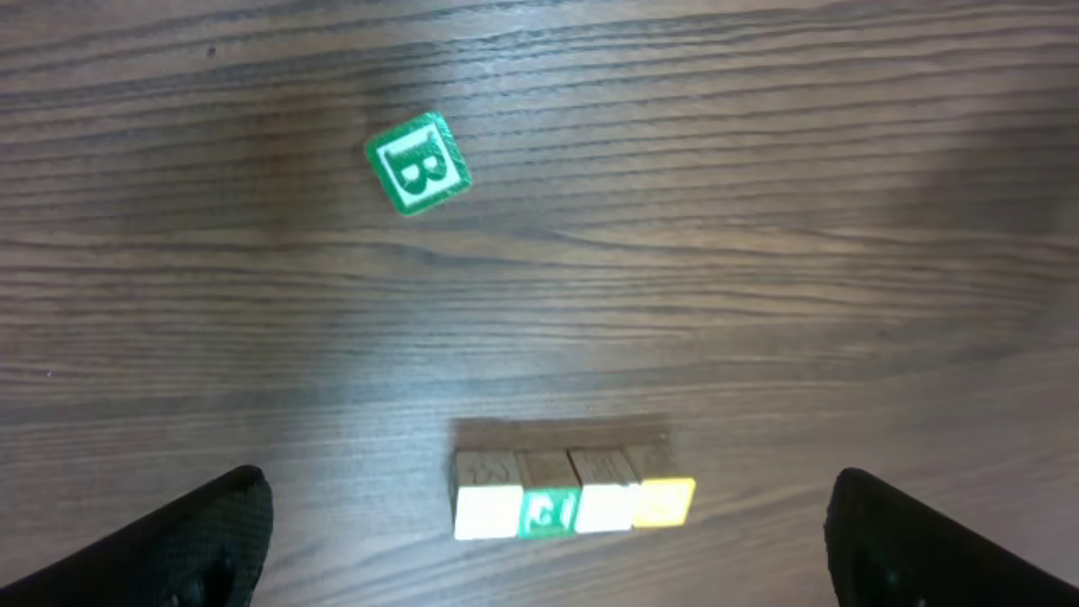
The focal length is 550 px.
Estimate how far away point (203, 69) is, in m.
0.194
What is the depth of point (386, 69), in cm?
20.7
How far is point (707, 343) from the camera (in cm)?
28.7
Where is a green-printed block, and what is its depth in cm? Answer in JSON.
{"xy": [548, 511], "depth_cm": 26.6}
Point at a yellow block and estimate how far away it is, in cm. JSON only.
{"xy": [665, 498], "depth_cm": 28.0}
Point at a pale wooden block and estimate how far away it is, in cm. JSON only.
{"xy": [604, 471], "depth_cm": 27.9}
